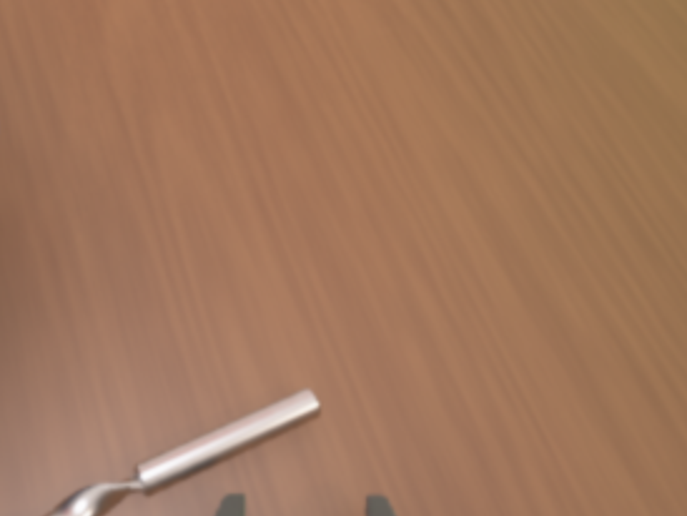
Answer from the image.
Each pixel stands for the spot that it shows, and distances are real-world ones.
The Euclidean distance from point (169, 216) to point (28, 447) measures 6cm.
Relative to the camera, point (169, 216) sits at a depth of 17cm.
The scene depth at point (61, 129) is 17cm.
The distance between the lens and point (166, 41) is 20cm.
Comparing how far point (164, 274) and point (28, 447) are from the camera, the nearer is point (28, 447).
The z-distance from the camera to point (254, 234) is 17cm.
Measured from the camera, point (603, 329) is 17cm away.
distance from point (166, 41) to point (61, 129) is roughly 4cm
